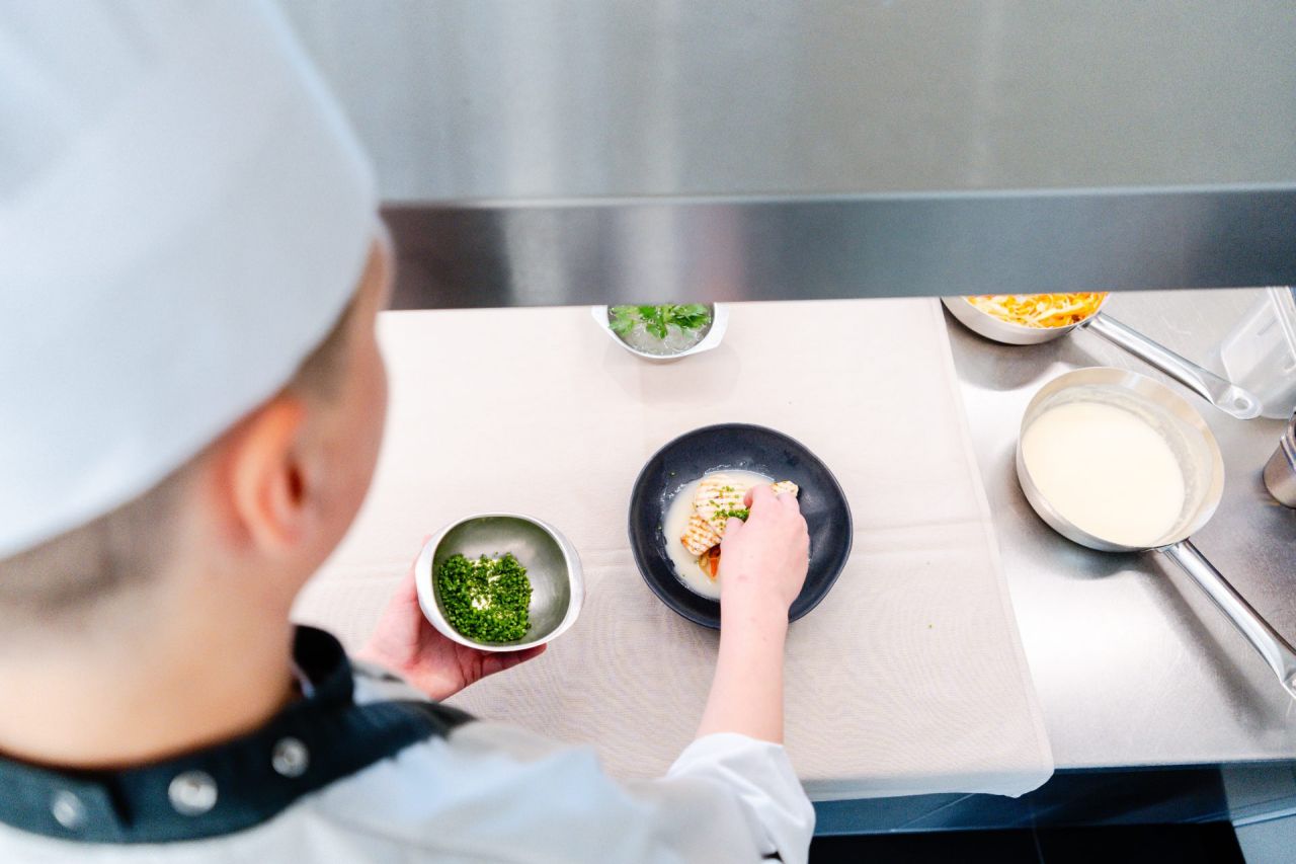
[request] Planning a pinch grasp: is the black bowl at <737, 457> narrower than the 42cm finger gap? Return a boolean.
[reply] True
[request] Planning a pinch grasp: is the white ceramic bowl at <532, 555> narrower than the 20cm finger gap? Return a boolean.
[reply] True
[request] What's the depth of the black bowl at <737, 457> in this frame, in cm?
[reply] Roughly 130.6cm
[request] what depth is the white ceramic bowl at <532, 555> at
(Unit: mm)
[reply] Roughly 1224mm
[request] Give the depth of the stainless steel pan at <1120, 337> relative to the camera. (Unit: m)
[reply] Roughly 1.344m
